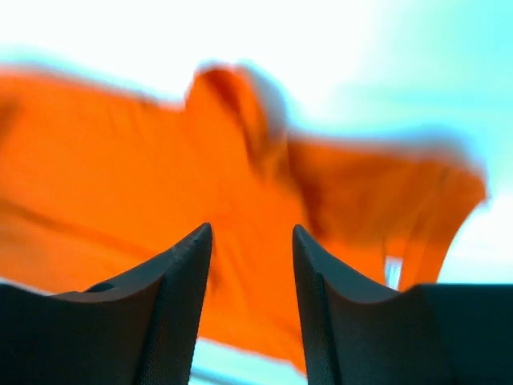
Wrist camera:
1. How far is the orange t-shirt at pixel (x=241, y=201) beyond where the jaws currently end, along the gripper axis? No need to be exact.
8 centimetres.
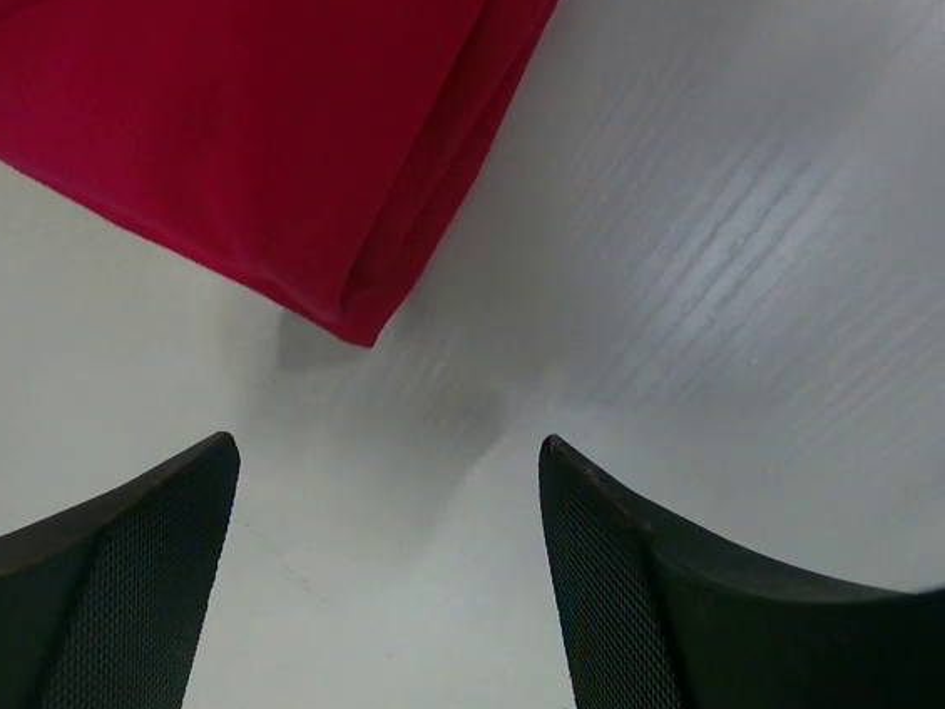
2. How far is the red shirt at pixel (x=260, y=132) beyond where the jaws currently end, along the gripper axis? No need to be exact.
4 centimetres.
